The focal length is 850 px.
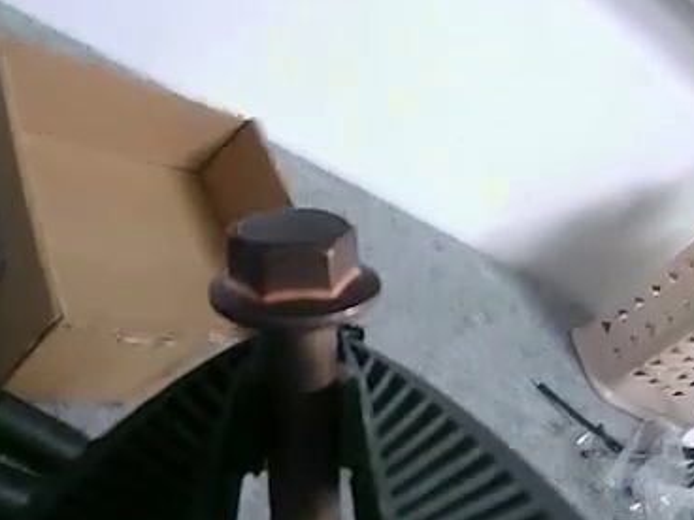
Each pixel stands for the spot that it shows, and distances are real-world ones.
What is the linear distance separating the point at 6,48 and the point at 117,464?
0.999 feet

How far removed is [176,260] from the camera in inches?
16.35

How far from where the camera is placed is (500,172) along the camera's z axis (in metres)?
0.632

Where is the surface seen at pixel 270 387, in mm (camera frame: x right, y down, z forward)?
(-11, 18, 119)

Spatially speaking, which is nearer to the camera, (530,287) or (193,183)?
(193,183)

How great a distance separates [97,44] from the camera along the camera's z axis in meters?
0.500

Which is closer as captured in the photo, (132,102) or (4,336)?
(4,336)

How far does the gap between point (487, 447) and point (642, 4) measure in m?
0.516

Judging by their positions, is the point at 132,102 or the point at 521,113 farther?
the point at 521,113

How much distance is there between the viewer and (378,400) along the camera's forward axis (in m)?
0.113

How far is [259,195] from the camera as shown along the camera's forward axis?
0.442m

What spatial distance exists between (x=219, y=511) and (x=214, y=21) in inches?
17.51

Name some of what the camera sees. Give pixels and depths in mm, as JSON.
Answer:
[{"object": "copper bolt", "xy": [291, 272], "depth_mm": 113}]

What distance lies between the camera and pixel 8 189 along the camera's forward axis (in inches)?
12.36

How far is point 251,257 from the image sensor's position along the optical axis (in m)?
0.115

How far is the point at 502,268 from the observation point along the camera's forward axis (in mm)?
690

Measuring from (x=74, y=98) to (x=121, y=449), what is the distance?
0.326m

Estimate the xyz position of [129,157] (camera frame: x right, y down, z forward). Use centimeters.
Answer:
(-11.4, -5.4, 44.3)
